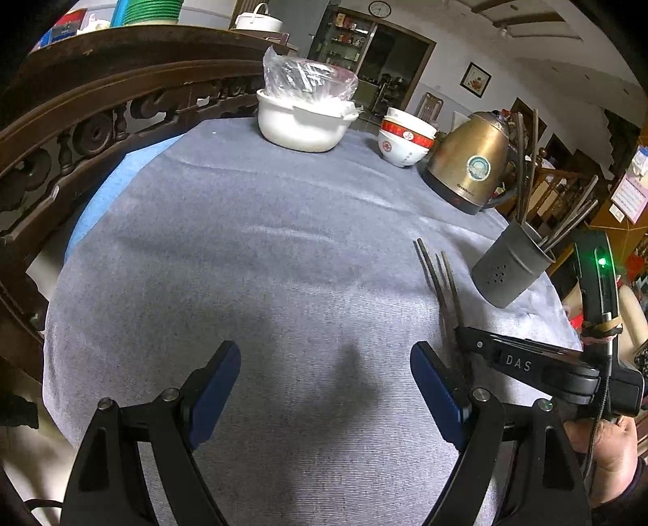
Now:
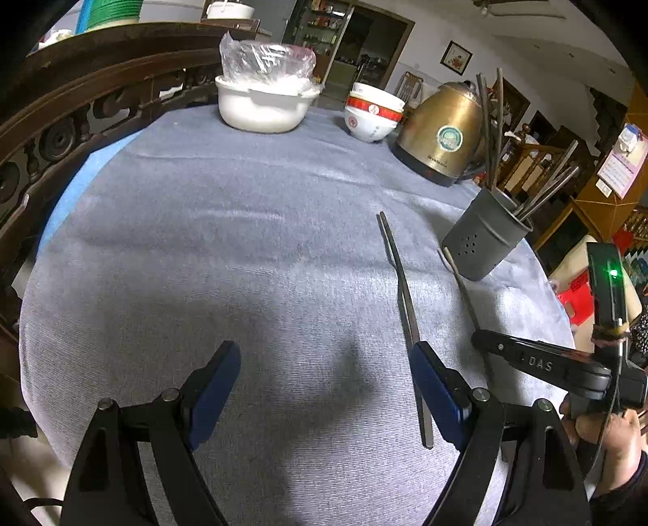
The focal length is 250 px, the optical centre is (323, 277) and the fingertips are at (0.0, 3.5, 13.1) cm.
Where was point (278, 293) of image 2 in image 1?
[335, 315]
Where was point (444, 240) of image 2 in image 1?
[474, 268]
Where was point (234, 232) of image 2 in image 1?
[288, 251]
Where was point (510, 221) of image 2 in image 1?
[535, 252]
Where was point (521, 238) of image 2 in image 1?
[544, 268]
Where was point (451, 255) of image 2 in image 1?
[480, 284]
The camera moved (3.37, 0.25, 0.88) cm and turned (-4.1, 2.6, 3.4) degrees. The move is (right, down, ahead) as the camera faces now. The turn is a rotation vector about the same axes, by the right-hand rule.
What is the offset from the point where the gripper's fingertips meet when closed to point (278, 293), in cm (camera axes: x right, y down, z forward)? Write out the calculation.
Match in image 1: (335, 315)
Lens distortion: small
With the camera's turn undone = (335, 315) rotated by (4.1, -2.6, -3.4) degrees = (325, 296)
Parallax in x = 325 − 278 = 47 px
Pixels from centre = 325 − 323 = 2 px
Depth = (focal length × move right − pixels from centre × move ahead) / parallax = (250 × 3.37 − 2 × 0.88) / 47 = (842.5 − 1.76) / 47 = 840.74 / 47 = 17.9 cm
Right of the camera = (x − centre x) × depth / focal length = (278 − 323) × 17.9 / 250 = -3.2 cm
Down from the camera = (y − centre y) × depth / focal length = (293 − 277) × 17.9 / 250 = 1.1 cm
From the fingertips = (right, down, depth) − fingertips = (-3.2, 1.1, 17.9) − (0.0, 3.5, 13.1) = (-3.2, -2.4, 4.8) cm
Would closing now pinch that exact spot? no
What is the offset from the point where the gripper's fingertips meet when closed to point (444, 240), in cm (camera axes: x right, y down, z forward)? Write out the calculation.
Match in image 1: (474, 268)
Lens distortion: too large to triangulate
Estimated depth ≈ 28.0 cm
Right of the camera ≈ 15.0 cm
Down from the camera ≈ -4.6 cm
From the fingertips = (right, down, depth) − fingertips = (15.0, -4.6, 28.0) − (0.0, 3.5, 13.1) = (15.0, -8.1, 14.9) cm
Would closing now pinch that exact spot? no
